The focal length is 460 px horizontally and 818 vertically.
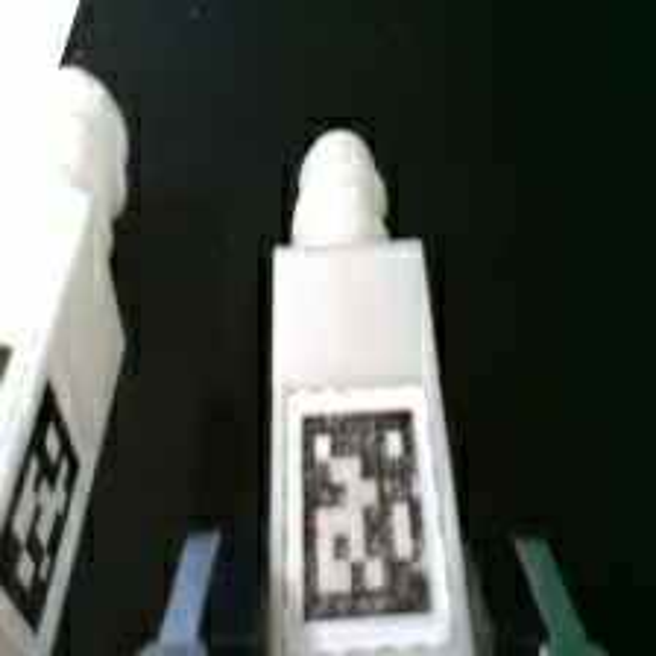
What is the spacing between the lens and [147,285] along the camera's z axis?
122 millimetres

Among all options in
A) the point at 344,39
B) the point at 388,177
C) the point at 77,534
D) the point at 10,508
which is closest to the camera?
the point at 10,508

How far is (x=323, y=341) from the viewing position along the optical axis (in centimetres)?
7.8

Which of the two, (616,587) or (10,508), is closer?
(10,508)

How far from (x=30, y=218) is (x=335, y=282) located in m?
0.059

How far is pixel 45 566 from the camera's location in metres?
0.085

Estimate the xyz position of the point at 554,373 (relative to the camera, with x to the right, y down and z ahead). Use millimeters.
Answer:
(62, 8, 130)

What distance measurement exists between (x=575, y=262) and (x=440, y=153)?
4.7 centimetres

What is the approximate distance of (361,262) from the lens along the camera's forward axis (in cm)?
8.2

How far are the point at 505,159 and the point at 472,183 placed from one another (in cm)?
1.5

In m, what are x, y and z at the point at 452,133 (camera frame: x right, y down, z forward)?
(0.042, -0.037, 0.161)

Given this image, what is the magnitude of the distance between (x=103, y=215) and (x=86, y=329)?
0.018 m

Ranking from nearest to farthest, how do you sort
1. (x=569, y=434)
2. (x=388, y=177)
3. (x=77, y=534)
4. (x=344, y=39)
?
(x=77, y=534), (x=569, y=434), (x=388, y=177), (x=344, y=39)

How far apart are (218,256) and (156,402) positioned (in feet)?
0.096

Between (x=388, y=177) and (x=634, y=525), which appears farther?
(x=388, y=177)

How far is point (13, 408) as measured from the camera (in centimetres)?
7.5

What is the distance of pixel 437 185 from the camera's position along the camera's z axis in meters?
0.151

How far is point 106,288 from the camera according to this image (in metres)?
0.100

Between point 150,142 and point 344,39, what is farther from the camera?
point 344,39

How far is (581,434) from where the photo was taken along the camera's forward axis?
0.125m

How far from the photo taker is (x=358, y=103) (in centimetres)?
15.9

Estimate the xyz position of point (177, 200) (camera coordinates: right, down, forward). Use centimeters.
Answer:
(-4.5, -2.0, 13.3)

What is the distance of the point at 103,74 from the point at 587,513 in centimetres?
15.6
